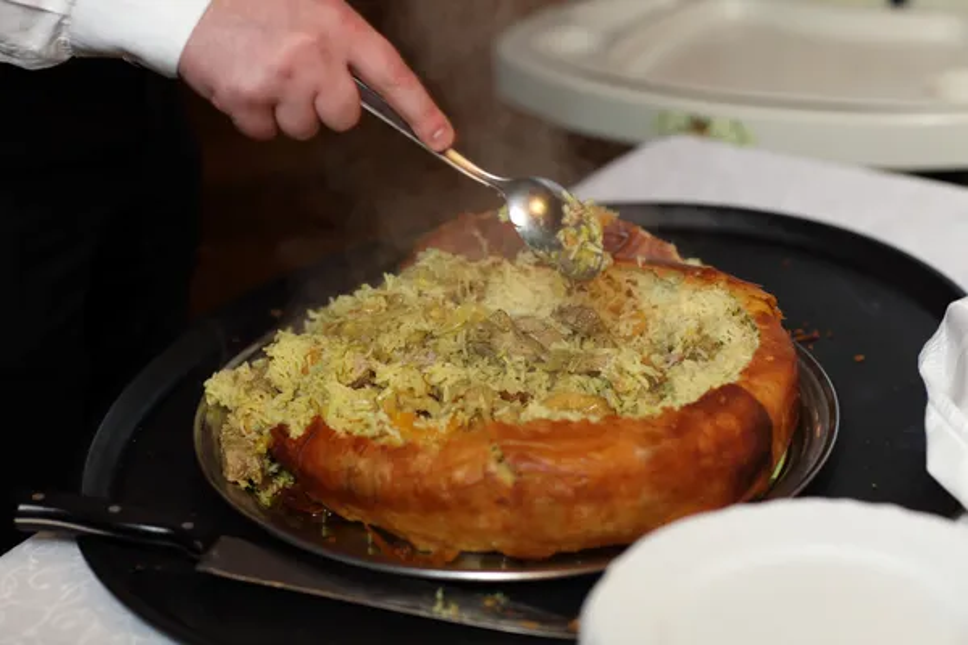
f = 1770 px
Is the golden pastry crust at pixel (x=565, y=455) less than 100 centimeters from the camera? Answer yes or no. yes
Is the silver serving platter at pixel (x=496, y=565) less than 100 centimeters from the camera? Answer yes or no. yes
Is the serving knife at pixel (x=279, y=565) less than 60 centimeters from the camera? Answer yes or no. no
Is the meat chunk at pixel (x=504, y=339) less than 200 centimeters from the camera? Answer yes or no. yes
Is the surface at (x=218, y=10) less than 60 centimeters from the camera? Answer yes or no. no
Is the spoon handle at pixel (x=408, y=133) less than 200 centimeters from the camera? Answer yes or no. yes
